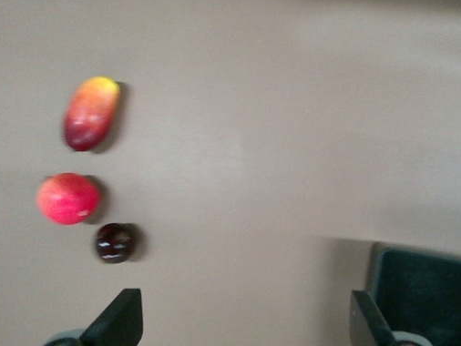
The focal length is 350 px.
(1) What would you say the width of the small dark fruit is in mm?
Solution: 56mm.
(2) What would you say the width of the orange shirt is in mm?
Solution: Orange shirt not visible.
